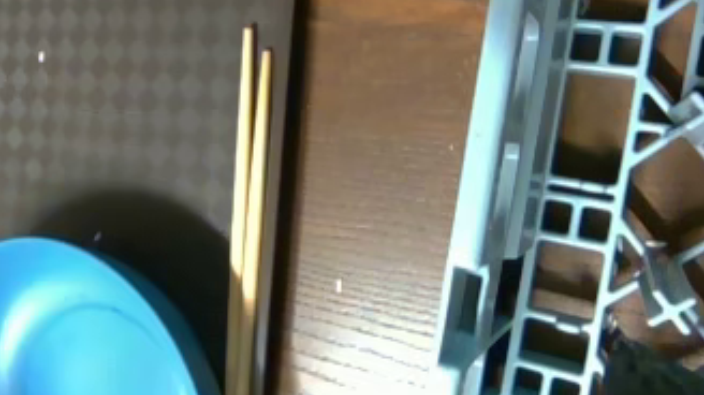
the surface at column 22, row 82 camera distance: 0.391 m
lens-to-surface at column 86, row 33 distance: 0.373 m
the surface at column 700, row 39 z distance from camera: 0.261 m
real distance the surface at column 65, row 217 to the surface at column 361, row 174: 0.179 m
